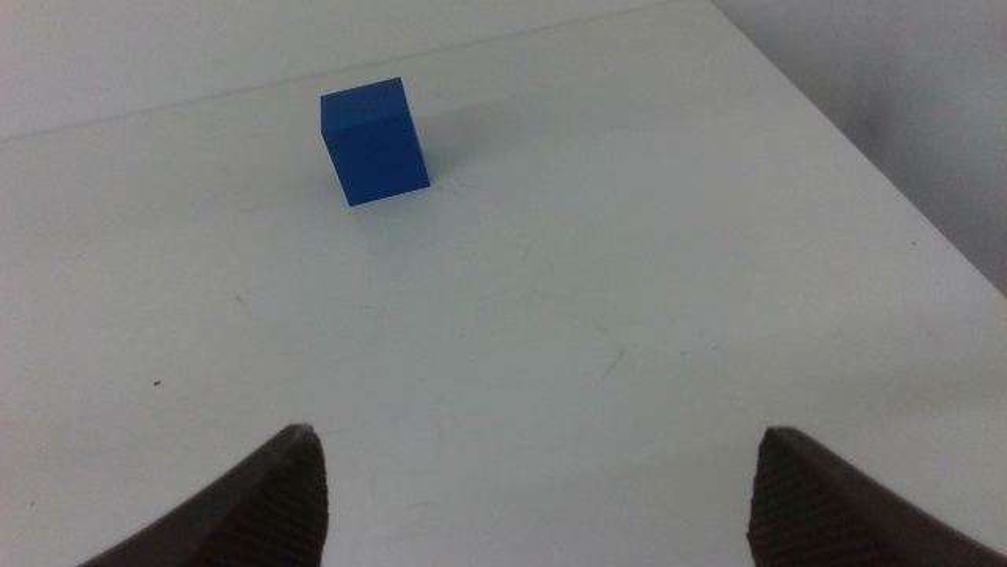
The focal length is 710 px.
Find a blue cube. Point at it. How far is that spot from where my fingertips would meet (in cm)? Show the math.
Where the fingertips would meet: pixel (537, 479), depth ≈ 11.9 cm
Blue cube: pixel (368, 131), depth ≈ 40.7 cm
Ahead = object depth − fingertip depth = 40.7 − 11.9 = 28.8 cm
Right of the fingertips ≈ -7.8 cm
Down from the fingertips ≈ -12.1 cm
Distance = √(ahead² + right² + down²) = √(28.8² + (-7.8)² + (-12.1)²) = 32.2 cm
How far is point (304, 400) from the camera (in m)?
0.31
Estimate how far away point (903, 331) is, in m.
0.28
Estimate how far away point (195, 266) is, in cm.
41.0
